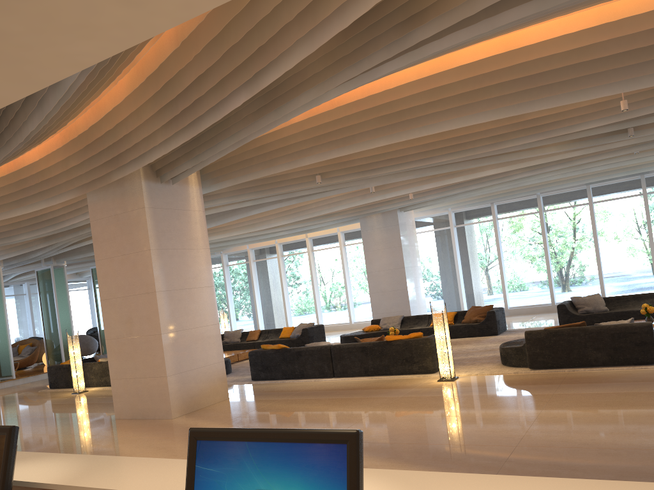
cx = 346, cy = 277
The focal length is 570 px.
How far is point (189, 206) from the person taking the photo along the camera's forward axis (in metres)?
9.09

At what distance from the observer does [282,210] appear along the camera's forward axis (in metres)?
14.9

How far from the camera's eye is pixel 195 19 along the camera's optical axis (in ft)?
15.5

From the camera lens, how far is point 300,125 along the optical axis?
313 inches

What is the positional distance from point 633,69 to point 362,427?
5231mm

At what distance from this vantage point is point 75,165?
8.14 metres

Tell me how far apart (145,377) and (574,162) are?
9.46 meters

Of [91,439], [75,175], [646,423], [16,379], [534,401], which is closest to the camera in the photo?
[646,423]

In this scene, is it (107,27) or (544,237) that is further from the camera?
(544,237)

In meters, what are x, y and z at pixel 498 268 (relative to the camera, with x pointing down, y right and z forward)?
(-0.29, 4.74, 17.67)

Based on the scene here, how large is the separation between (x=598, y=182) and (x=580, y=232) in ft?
4.87

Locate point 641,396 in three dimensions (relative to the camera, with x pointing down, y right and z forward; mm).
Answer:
(1279, 3169, 6086)

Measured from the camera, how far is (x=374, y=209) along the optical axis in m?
15.5

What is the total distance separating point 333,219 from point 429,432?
11.1 metres

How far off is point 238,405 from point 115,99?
184 inches

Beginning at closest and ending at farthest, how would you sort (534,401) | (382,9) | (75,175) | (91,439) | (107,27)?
1. (107,27)
2. (382,9)
3. (534,401)
4. (91,439)
5. (75,175)

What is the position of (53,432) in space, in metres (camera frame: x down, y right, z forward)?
(2.31, -4.36, 8.43)

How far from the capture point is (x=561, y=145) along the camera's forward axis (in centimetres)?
1017

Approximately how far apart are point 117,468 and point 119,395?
729 centimetres

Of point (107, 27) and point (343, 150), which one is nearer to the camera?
point (107, 27)

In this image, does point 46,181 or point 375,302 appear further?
point 375,302

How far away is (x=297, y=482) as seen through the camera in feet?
4.44

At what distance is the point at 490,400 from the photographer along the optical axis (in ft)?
22.3
